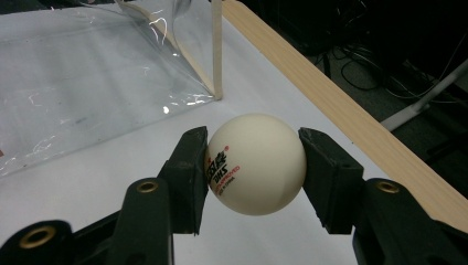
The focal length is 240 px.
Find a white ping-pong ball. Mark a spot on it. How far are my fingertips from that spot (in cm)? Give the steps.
Where the fingertips would meet: at (252, 146), depth ≈ 11.2 cm
White ping-pong ball: at (255, 152), depth ≈ 8.0 cm
Forward = object depth − fingertip depth = 8.0 − 11.2 = -3.2 cm
Right of the fingertips ≈ -0.2 cm
Down from the fingertips ≈ 0.0 cm
Straight-line distance = √(forward² + right² + down²) = √((-3.2)² + (-0.2)² + 0.0²) = 3.2 cm
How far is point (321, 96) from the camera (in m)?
0.382
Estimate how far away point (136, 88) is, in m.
0.300
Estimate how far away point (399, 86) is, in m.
1.493
